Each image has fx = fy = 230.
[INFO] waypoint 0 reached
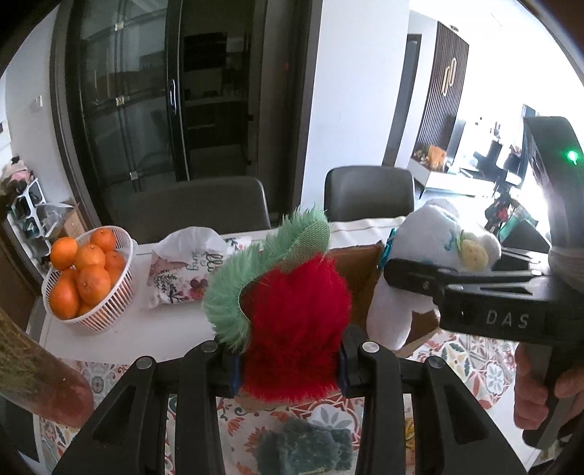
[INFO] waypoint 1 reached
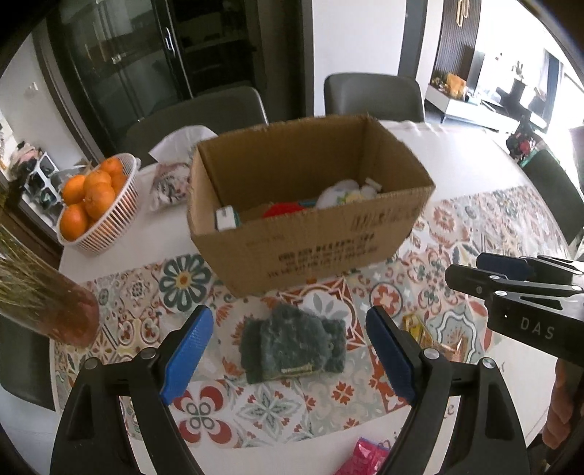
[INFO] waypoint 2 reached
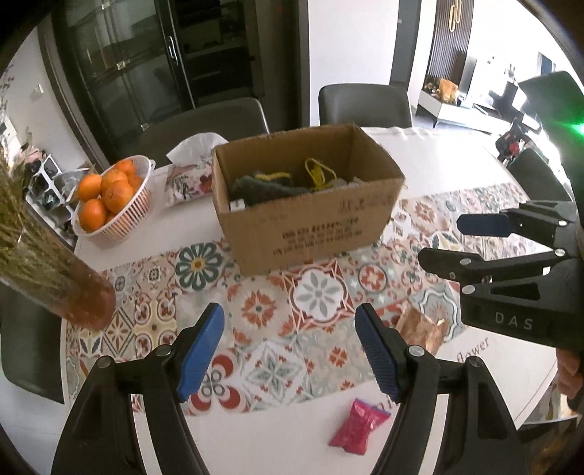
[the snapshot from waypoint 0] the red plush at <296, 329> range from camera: 7.8 centimetres
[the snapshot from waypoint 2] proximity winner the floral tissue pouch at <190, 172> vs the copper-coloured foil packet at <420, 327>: the copper-coloured foil packet
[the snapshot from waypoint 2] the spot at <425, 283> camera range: 33.4 centimetres
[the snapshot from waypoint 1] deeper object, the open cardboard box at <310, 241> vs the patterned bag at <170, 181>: the patterned bag
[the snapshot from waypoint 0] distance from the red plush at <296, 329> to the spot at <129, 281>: 41.6 centimetres
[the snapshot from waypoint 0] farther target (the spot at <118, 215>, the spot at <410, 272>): the spot at <118, 215>
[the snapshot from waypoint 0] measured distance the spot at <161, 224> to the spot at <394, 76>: 152.7 centimetres
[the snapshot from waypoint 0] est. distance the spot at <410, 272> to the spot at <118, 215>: 179.3 centimetres
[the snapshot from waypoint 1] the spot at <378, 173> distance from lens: 28.6 centimetres
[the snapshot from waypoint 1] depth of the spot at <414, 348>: 7.7 centimetres
